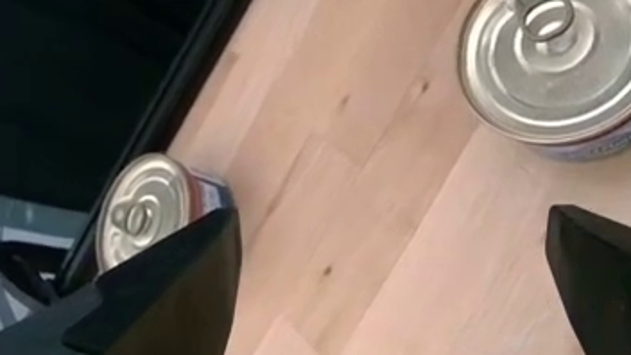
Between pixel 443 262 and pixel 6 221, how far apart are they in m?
1.24

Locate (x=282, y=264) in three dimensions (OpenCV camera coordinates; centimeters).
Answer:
(-1.9, 5.0, 34.2)

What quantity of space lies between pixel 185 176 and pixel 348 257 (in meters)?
0.11

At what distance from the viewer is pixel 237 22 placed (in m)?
0.42

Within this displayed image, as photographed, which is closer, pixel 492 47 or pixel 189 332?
pixel 189 332

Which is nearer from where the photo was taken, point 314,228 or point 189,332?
point 189,332

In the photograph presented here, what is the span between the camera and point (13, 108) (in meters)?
1.19

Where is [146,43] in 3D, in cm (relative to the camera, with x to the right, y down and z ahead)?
(-38.7, -30.6, 132.3)

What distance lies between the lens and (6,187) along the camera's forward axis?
4.100 ft

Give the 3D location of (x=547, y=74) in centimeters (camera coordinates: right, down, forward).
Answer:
(9.4, -4.2, 22.8)

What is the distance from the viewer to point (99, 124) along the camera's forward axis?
133.0cm

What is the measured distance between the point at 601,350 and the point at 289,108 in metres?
0.29

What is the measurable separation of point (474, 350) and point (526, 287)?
37mm

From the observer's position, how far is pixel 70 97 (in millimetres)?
1259

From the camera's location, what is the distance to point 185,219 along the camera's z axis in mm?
351

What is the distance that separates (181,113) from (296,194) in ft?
0.42

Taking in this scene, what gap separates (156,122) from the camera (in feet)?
1.39

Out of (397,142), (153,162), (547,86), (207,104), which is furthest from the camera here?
(207,104)

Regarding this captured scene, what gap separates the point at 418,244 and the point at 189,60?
22.4 centimetres

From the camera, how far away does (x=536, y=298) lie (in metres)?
0.25

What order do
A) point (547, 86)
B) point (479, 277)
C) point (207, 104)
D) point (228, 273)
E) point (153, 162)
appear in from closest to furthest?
point (228, 273) < point (547, 86) < point (479, 277) < point (153, 162) < point (207, 104)

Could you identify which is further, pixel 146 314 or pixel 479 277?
pixel 479 277

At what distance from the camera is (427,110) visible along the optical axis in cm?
30.7
